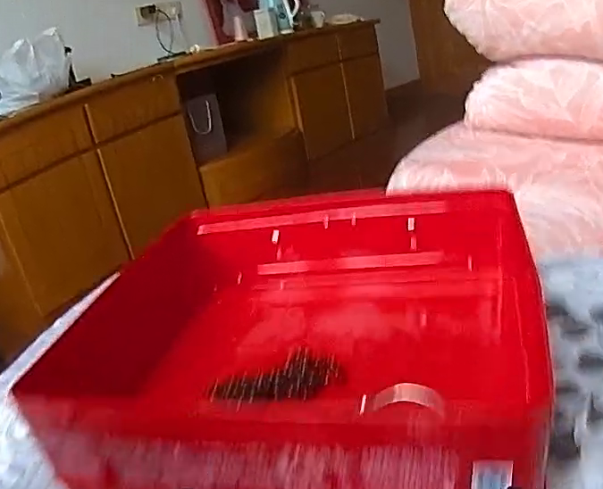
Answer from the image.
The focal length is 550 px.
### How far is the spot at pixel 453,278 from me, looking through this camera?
About 38.4 cm.

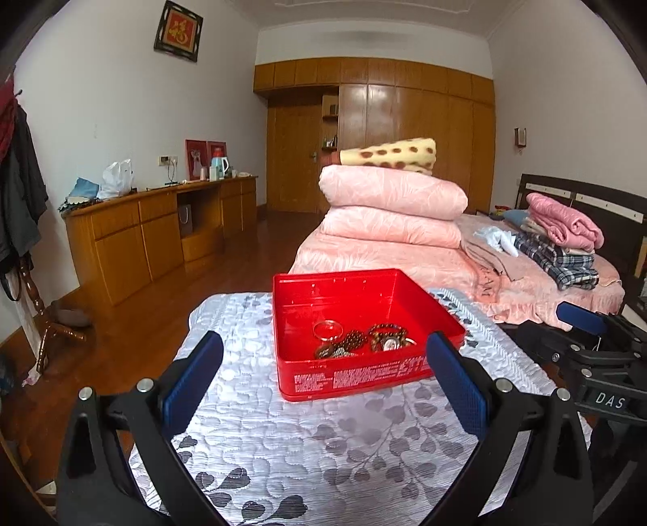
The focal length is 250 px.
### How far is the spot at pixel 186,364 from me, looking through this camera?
About 8.0 cm.

